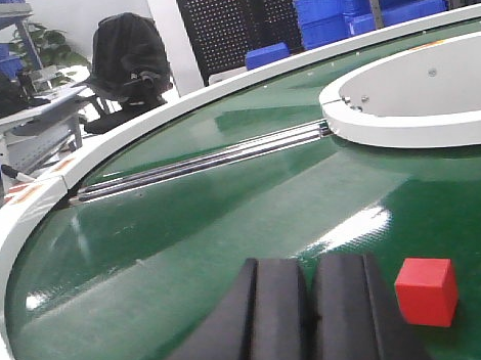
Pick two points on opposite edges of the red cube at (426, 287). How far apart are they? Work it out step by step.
Real span ≈ 4.8 cm
Opposite edges: (426, 258), (426, 325)
Apparent span = 325 − 258 = 67 px
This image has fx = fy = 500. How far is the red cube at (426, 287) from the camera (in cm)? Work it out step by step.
Depth = focal length × real span ÷ apparent span = 500 × 4.8 ÷ 67 = 35.8 cm
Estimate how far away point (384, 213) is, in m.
0.545
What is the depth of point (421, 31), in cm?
168.7
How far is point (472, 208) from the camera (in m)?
0.506
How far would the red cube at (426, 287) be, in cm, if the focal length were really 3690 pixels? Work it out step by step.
Depth = focal length × real span ÷ apparent span = 3690 × 4.8 ÷ 67 = 264.4 cm
